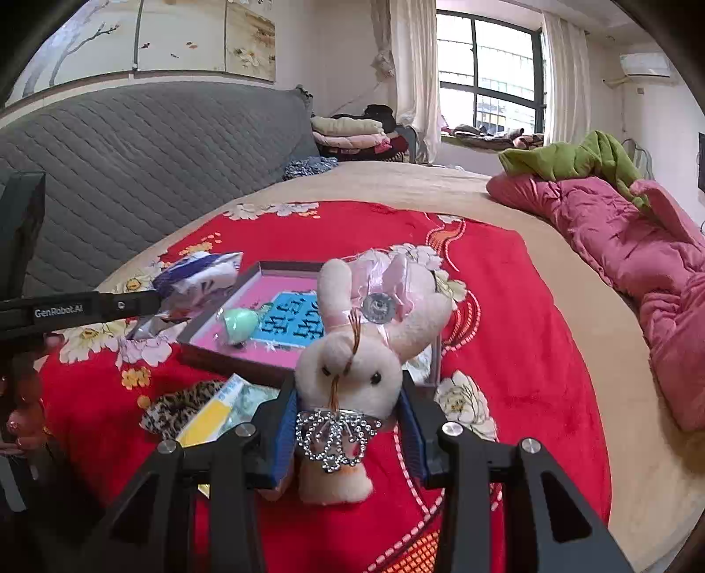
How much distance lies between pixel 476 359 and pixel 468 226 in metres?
0.433

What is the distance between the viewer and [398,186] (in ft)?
3.352

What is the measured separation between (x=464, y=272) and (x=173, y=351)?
0.473m

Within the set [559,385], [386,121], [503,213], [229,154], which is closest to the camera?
[559,385]

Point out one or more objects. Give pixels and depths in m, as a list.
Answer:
- packet [198, 278]: 0.154 m
- bunny [353, 362]: 0.095 m
- box [229, 357]: 0.263 m
- beaded charm [337, 437]: 0.090 m

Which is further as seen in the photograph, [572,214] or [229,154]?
[229,154]

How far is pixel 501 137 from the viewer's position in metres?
2.098

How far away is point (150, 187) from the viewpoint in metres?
0.596

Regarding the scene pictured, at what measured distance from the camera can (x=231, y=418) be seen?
0.199m

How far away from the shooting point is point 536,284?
41.6cm

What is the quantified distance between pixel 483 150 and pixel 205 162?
2.633 metres

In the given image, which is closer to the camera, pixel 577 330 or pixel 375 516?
pixel 375 516

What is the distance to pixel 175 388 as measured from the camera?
25.5 centimetres

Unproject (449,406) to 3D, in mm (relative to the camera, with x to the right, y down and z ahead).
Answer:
(93, 92, 230)

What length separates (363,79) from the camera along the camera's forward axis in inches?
78.55

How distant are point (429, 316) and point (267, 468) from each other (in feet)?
0.283

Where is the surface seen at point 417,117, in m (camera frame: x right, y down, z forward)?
(0.650, -1.839, 2.078)

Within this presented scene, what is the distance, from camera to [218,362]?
273mm
